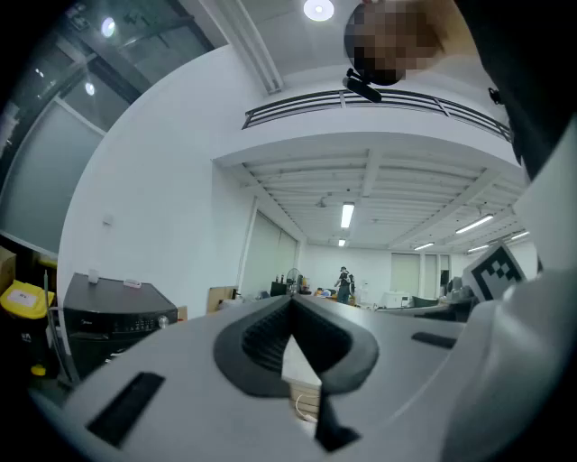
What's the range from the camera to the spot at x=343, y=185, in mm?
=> 2008 mm
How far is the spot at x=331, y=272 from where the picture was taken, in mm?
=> 5583 mm
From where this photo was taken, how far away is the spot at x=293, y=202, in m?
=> 2.931 m
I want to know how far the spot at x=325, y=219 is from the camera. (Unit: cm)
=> 353.6 cm
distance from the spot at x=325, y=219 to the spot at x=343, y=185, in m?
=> 1.591 m
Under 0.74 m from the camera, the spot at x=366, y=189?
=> nope
